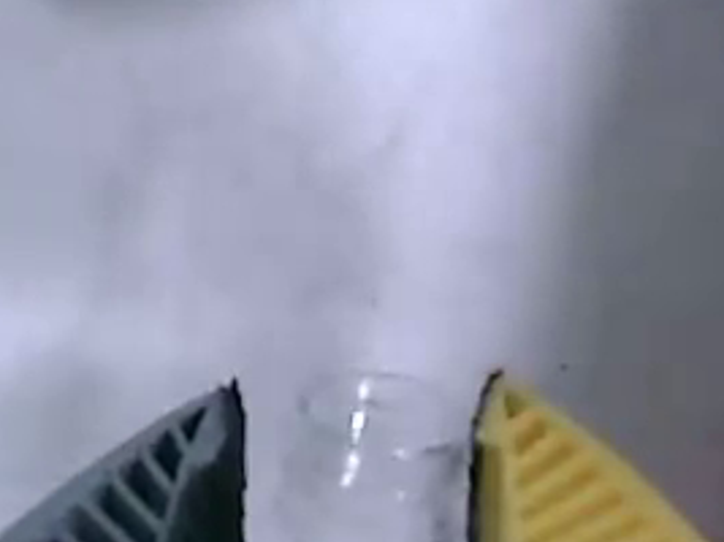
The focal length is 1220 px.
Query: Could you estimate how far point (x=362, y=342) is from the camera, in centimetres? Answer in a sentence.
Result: The camera is separated from point (x=362, y=342) by 15.0cm.
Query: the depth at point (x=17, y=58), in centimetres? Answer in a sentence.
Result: The depth of point (x=17, y=58) is 13.6cm.
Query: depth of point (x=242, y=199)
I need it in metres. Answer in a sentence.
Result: Point (x=242, y=199) lies at roughly 0.143m from the camera.
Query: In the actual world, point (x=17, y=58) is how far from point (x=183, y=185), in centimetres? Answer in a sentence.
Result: distance from point (x=17, y=58) to point (x=183, y=185) is roughly 2.3cm
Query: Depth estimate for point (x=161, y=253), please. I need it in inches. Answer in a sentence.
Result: The estimated depth of point (x=161, y=253) from the camera is 5.7in.
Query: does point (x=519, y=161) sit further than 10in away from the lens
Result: No.
